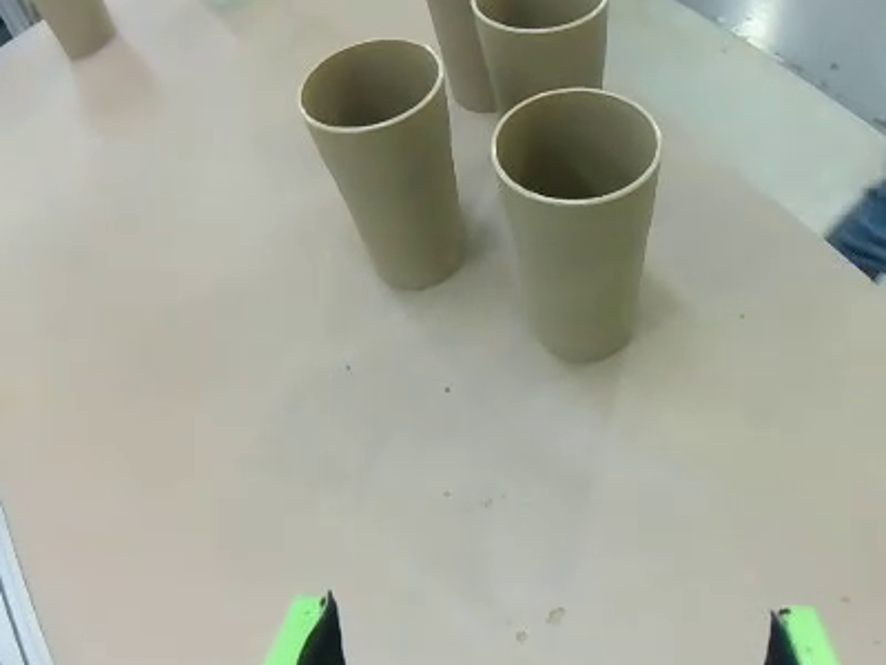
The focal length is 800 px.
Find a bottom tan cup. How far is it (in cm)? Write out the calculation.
Pixel: (577, 149)
Edge pixels: (510, 224), (650, 224)
Apparent span = 650 − 510 = 140 px
True span ≈ 7.3 cm
Depth = focal length × true span / apparent span = 800 × 7.3 / 140 = 41.7 cm
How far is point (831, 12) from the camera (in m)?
2.060
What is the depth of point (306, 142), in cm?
65.2
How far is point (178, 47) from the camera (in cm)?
77.3
